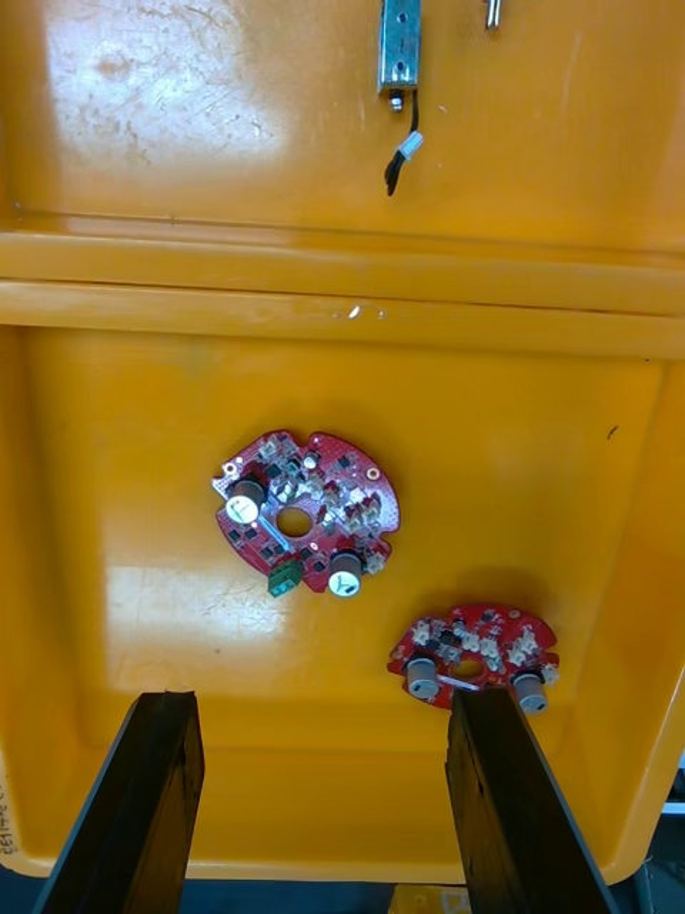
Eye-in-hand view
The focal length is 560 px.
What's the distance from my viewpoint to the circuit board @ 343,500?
Estimated at 27.2 centimeters.
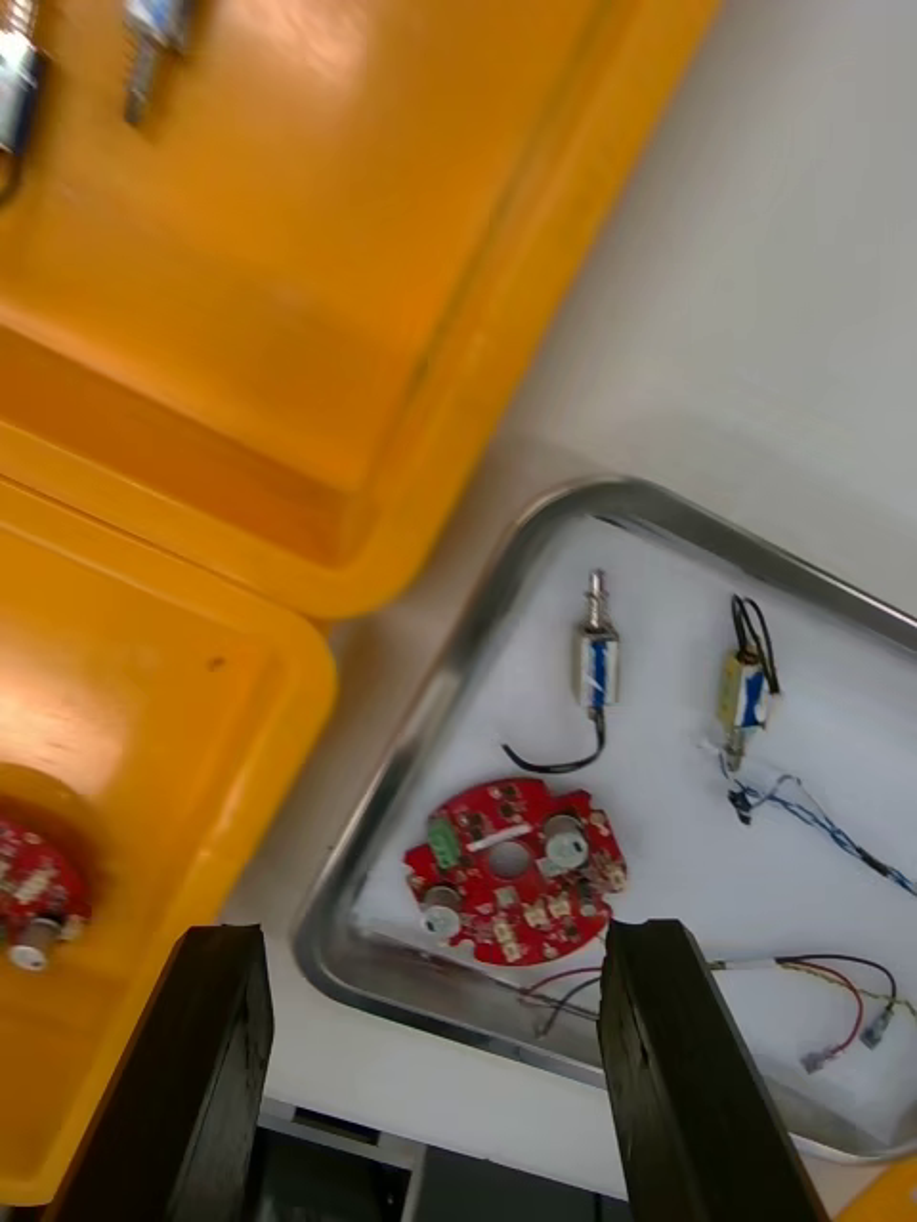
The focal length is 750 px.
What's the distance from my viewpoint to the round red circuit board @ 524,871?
Estimated at 32.5 centimeters.
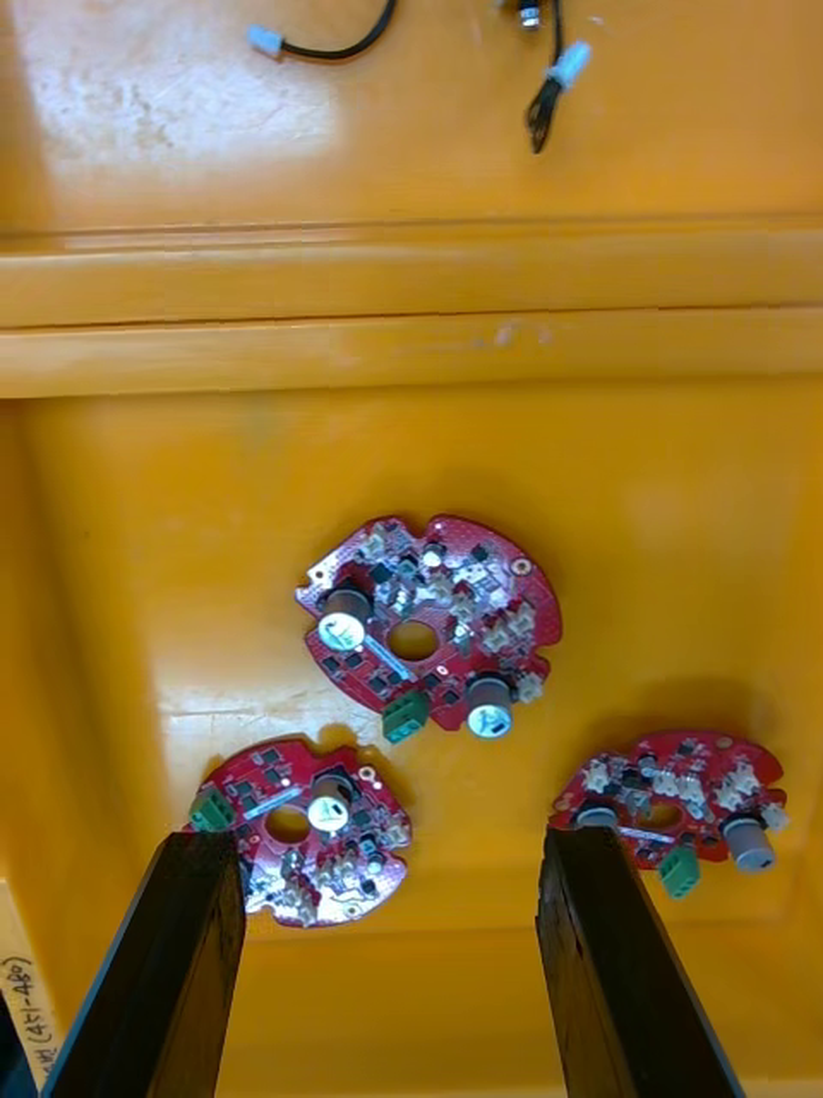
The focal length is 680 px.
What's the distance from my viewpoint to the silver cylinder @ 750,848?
Estimated at 26.8 centimeters.
